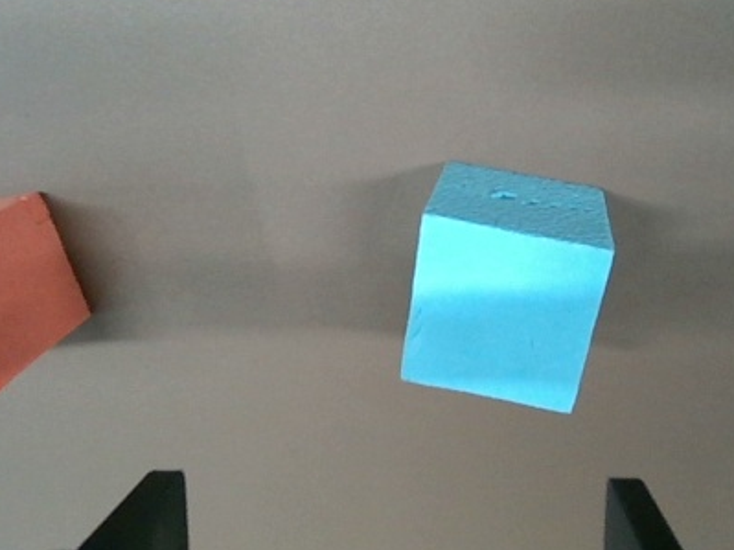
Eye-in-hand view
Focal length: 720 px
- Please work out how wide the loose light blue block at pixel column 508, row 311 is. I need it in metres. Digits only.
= 0.059
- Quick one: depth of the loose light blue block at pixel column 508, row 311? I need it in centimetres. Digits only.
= 22.6
